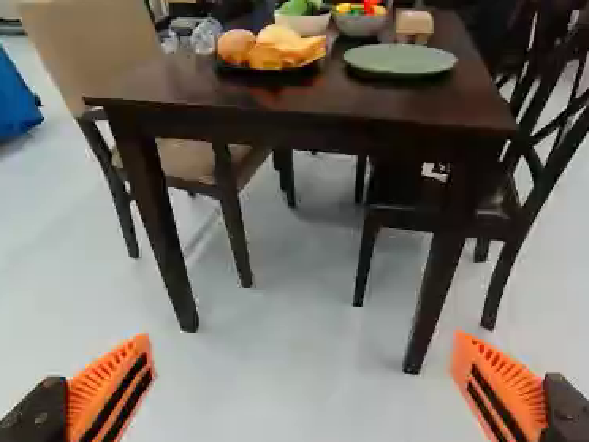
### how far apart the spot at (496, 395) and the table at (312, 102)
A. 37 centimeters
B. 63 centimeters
B.

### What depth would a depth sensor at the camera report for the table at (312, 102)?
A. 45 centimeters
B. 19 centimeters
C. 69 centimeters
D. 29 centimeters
C.

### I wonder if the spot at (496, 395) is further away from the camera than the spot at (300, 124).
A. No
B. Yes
A.

